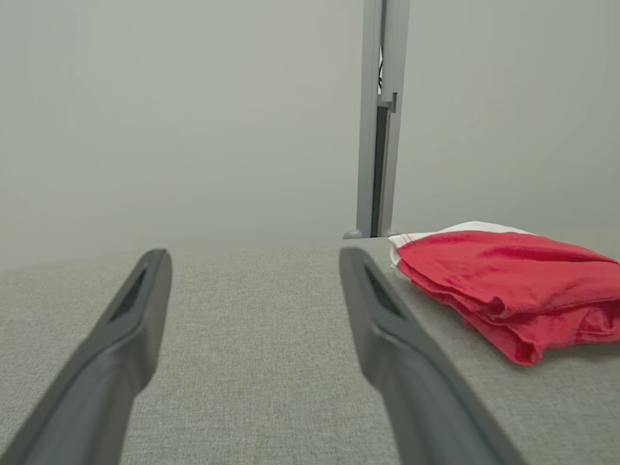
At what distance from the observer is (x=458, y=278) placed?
339 millimetres

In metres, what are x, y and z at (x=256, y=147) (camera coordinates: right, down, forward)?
(-0.100, -0.160, 0.790)

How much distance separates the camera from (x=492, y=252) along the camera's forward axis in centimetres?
35.8

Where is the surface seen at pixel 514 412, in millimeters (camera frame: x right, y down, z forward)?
(124, 110, 268)

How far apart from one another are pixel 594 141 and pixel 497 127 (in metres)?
0.198

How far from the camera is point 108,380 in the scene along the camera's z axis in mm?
64

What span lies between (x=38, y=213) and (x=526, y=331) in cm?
84.0

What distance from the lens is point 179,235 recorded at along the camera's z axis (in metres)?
0.837

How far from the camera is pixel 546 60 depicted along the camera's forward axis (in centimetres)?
77.9

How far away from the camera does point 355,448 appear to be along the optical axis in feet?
0.798

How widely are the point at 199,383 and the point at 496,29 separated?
760 millimetres

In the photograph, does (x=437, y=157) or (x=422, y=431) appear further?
(x=437, y=157)

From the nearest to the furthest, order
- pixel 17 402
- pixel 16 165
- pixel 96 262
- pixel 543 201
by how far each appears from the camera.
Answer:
pixel 17 402 → pixel 96 262 → pixel 16 165 → pixel 543 201

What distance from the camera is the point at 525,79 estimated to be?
788 millimetres

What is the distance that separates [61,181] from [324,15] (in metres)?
0.570

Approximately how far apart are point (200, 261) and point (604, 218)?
0.850m

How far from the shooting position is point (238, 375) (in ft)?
0.961

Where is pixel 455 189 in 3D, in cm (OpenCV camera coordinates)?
(28.4, -8.5, 86.0)

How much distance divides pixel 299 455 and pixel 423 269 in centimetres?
18.8

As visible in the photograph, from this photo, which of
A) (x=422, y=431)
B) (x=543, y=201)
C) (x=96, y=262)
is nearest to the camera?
(x=422, y=431)

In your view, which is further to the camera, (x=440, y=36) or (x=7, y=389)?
(x=440, y=36)

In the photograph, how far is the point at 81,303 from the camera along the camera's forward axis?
1.272ft

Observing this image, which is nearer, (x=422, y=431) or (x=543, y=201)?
(x=422, y=431)
